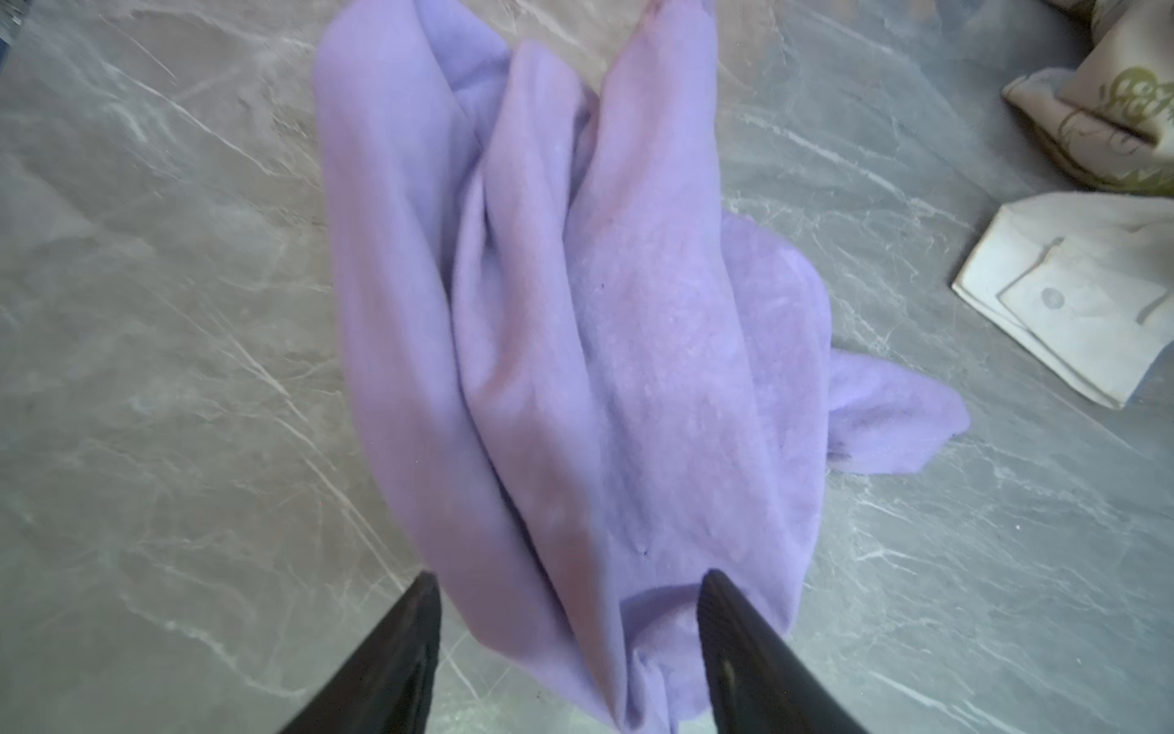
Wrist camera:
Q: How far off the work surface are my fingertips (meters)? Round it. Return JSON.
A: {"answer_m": 0.09}
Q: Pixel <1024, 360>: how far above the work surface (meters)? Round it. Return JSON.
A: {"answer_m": 0.00}
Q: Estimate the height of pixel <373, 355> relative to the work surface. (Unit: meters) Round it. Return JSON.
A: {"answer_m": 0.07}
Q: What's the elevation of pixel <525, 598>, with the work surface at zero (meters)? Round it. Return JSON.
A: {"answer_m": 0.05}
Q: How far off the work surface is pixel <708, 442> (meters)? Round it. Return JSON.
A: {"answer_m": 0.07}
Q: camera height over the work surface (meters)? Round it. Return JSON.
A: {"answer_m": 0.20}
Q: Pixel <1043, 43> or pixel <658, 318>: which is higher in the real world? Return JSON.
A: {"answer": "pixel <658, 318>"}
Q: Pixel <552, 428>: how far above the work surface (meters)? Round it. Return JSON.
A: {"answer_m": 0.08}
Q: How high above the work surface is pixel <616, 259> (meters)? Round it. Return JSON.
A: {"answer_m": 0.08}
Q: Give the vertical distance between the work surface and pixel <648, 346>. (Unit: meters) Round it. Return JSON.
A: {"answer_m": 0.08}
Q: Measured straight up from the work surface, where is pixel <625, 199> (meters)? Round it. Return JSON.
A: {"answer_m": 0.09}
